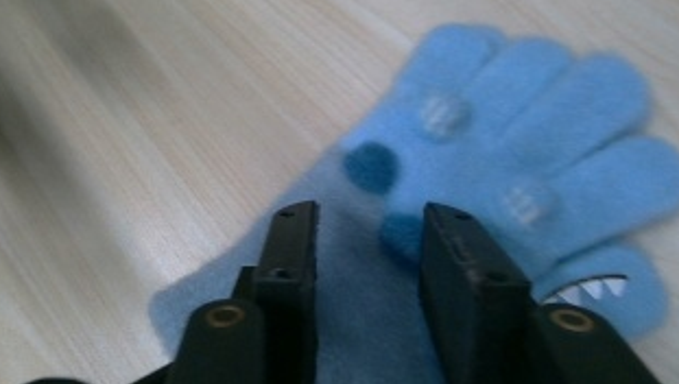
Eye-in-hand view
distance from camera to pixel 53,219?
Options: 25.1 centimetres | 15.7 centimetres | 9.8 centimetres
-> 15.7 centimetres
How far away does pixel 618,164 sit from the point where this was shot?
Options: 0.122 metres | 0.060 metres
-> 0.122 metres
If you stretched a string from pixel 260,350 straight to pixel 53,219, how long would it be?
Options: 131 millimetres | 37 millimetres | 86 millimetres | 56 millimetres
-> 131 millimetres
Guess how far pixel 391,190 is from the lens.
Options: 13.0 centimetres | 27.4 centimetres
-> 13.0 centimetres
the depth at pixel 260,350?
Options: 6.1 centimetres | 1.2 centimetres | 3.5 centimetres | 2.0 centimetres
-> 6.1 centimetres
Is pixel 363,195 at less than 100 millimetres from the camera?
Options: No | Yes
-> No
